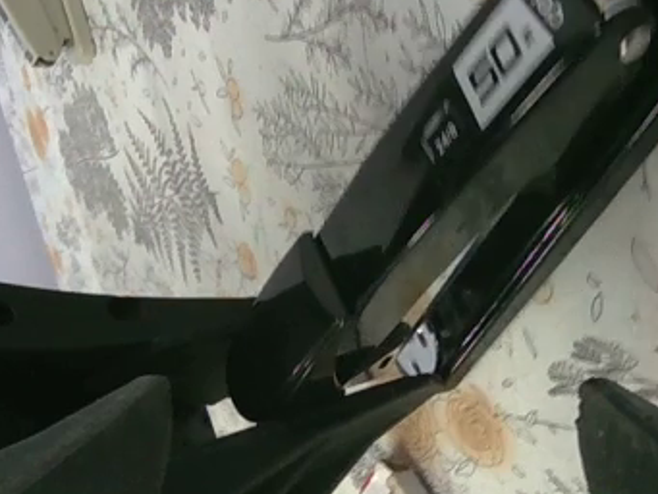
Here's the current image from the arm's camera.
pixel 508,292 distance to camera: 0.181 metres
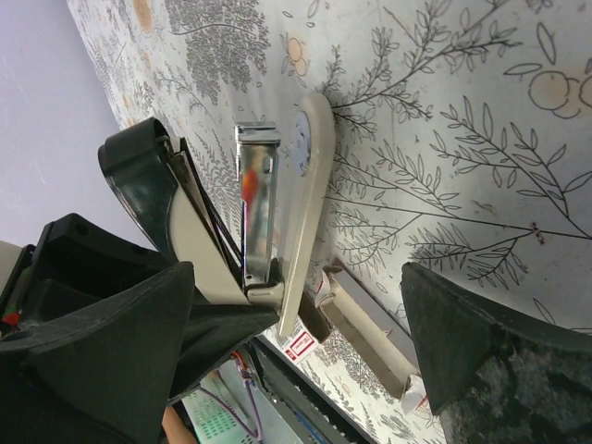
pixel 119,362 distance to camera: 0.088 metres
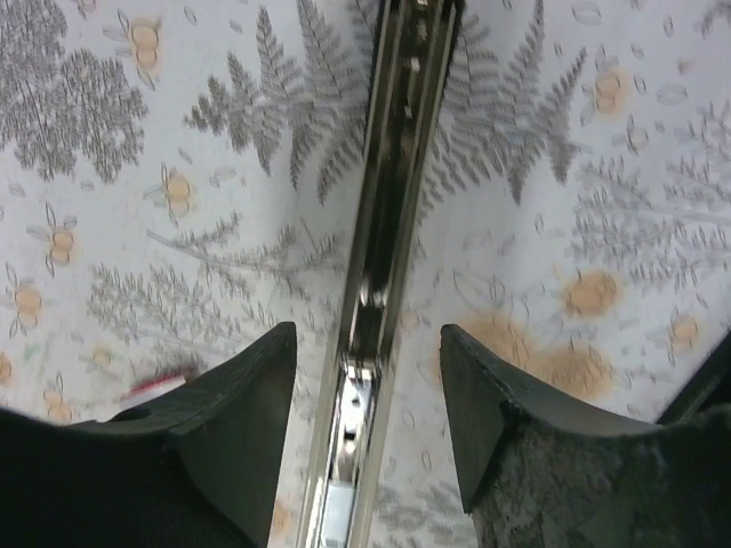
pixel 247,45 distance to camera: 0.173 metres
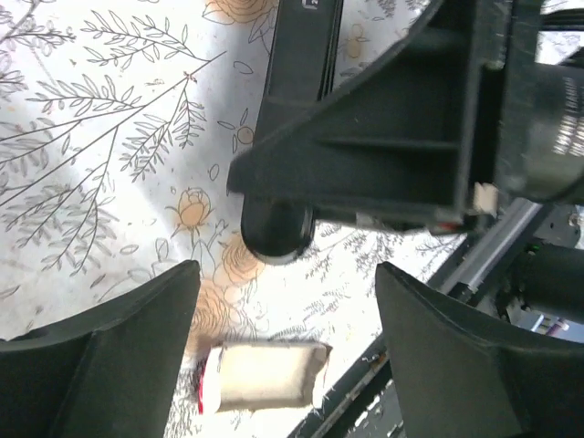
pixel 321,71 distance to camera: 0.153 metres
